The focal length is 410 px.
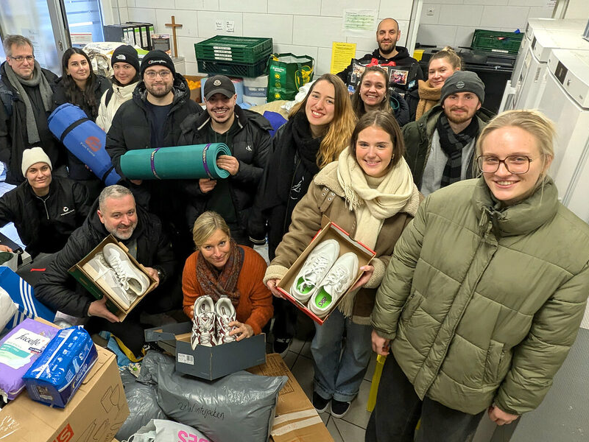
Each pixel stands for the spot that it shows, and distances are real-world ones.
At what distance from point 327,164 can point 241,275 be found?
26.7 inches

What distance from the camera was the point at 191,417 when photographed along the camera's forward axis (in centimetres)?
168

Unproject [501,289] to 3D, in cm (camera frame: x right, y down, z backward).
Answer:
(59, 20, -125)

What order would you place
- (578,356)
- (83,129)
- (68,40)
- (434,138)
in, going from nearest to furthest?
(578,356) → (434,138) → (83,129) → (68,40)

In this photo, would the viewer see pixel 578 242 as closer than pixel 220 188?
Yes

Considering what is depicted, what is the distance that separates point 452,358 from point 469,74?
3.98ft

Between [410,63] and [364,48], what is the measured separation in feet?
2.29

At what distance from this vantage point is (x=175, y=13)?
4.65 metres

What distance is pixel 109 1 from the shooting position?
4.68m

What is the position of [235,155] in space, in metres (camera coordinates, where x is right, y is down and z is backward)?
(-0.33, -0.36, -2.23)

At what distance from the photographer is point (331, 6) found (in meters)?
4.24

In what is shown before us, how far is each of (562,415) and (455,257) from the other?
79 cm

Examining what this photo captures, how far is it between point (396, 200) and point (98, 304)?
149 centimetres

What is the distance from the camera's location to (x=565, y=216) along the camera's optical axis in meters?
1.20

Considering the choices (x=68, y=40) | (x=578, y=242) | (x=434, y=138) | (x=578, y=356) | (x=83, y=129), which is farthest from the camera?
(x=68, y=40)

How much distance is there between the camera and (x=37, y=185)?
2219mm

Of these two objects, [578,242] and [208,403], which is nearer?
[578,242]

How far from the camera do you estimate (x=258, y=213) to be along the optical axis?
2.20 m

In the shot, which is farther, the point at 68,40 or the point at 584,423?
the point at 68,40

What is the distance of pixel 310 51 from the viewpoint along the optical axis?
4491 millimetres

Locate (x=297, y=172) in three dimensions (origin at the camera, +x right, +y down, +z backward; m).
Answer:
(0.01, -0.23, -2.00)

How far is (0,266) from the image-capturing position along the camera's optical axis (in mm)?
1842

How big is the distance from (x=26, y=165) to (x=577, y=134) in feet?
8.36
